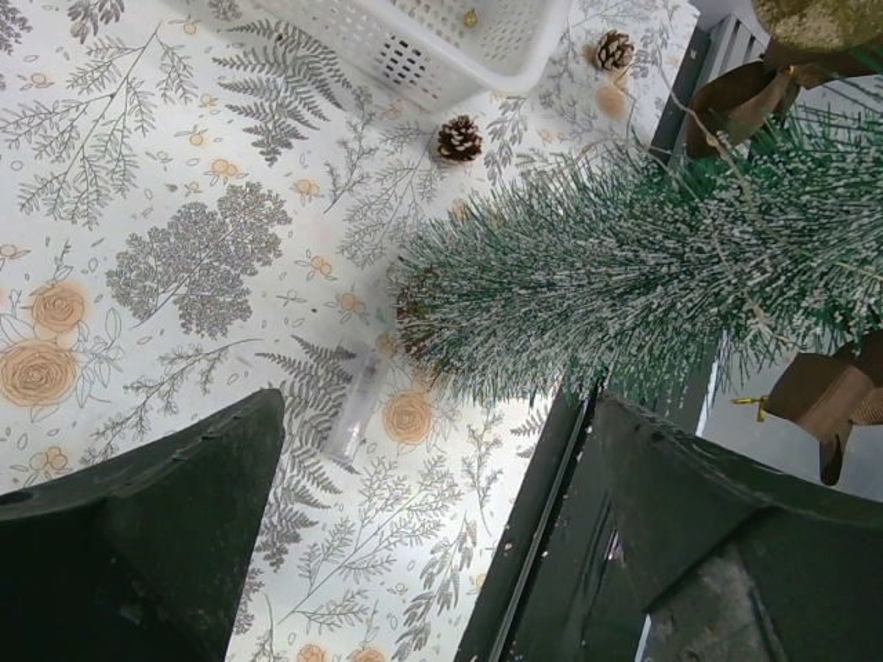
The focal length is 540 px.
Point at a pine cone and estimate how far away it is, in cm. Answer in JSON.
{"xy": [458, 137], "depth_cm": 44.0}
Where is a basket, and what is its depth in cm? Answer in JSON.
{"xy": [415, 44], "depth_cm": 35.4}
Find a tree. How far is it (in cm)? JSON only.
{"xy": [574, 275], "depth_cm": 21.8}
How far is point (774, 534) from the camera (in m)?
0.070
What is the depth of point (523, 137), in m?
0.511
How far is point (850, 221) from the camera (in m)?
0.143
